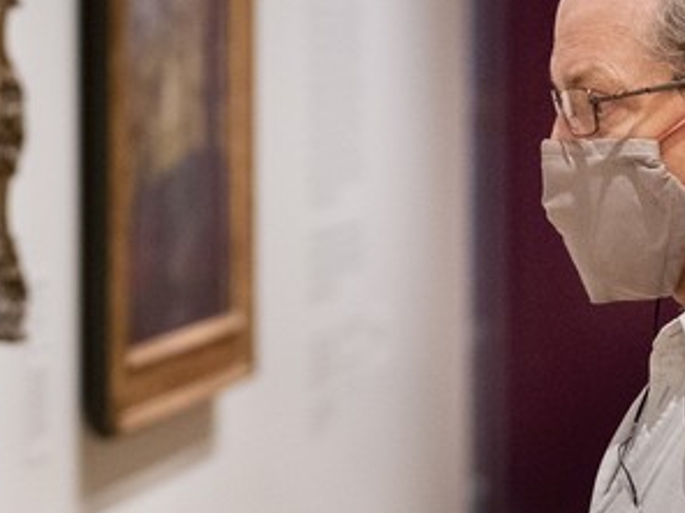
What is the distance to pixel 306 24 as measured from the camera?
18.9 ft

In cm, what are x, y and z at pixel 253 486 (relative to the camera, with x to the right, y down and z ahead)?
(-20, 51, 540)

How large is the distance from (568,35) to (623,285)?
10.8 inches

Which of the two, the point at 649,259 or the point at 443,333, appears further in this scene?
the point at 443,333

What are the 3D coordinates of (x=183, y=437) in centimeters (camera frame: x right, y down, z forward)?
(-32, 37, 494)

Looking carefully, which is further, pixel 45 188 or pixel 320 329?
pixel 320 329

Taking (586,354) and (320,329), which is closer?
(586,354)

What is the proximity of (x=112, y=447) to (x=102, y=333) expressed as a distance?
273 millimetres

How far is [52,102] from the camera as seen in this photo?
4.24 m

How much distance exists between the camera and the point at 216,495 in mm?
5144

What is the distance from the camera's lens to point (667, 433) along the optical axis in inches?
94.4

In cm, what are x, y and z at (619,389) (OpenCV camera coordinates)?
(40, 19, 359)

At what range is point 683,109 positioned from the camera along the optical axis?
93.3 inches

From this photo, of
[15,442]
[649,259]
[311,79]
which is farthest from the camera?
[311,79]

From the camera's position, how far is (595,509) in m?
2.50

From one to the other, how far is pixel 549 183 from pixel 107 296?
1980mm

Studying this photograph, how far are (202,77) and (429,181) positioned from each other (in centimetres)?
222

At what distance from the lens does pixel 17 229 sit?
13.4 feet

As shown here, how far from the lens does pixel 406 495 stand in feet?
22.4

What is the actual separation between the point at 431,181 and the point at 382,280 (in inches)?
24.4

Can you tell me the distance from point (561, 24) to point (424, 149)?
4547mm

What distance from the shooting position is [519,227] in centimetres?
529

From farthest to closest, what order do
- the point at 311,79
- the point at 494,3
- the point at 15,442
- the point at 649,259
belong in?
1. the point at 494,3
2. the point at 311,79
3. the point at 15,442
4. the point at 649,259
